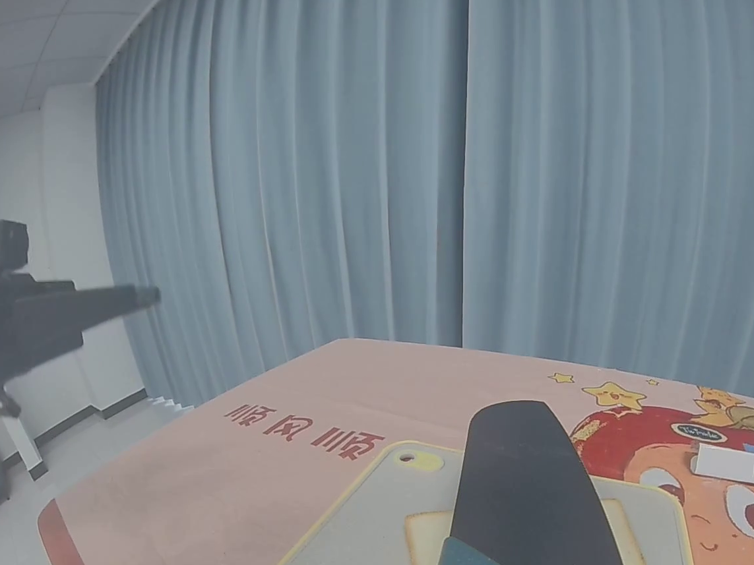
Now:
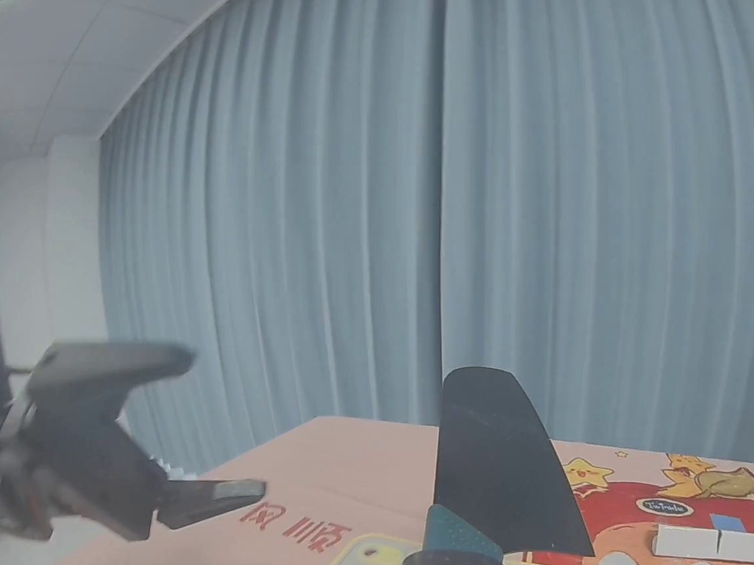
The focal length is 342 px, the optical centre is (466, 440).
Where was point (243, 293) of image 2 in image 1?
[253, 223]
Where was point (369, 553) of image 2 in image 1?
[405, 459]
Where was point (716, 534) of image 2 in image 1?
[753, 458]
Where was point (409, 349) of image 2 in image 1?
[429, 276]
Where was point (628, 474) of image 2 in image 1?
[661, 400]
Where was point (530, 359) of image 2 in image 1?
[553, 290]
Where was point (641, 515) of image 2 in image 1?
[677, 438]
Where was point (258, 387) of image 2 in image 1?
[269, 319]
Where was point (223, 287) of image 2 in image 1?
[232, 218]
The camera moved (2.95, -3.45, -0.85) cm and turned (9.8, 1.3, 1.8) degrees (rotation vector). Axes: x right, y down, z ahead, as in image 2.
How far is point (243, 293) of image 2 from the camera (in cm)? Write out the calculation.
In image 1: (253, 223)
Lens distortion: too large to triangulate
Depth by eye ≈ 126.7 cm
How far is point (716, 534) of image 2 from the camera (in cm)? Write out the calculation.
In image 1: (753, 458)
Lens distortion: too large to triangulate
Depth by eye ≈ 26.6 cm
